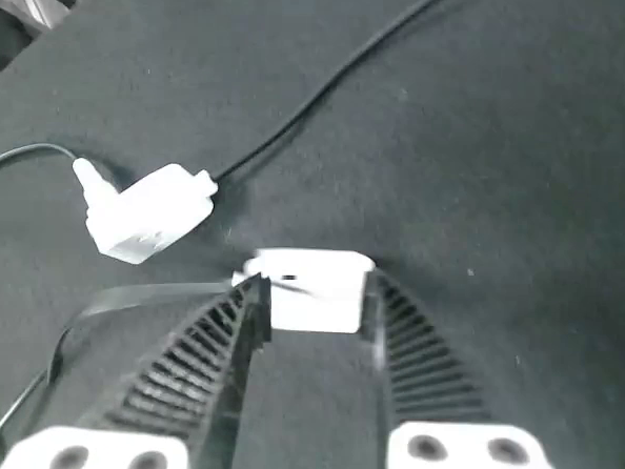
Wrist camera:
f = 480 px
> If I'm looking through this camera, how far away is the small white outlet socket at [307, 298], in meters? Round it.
I'd estimate 0.17 meters.
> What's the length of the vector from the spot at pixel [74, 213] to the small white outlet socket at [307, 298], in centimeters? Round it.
15 centimeters
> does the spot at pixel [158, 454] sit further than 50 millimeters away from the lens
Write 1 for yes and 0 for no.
1
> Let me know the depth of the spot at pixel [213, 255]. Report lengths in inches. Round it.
That's 9 inches.
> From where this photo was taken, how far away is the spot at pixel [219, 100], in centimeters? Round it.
Around 23 centimeters.
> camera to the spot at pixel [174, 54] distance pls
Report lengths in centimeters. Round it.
The camera is 24 centimeters from the spot at pixel [174, 54].
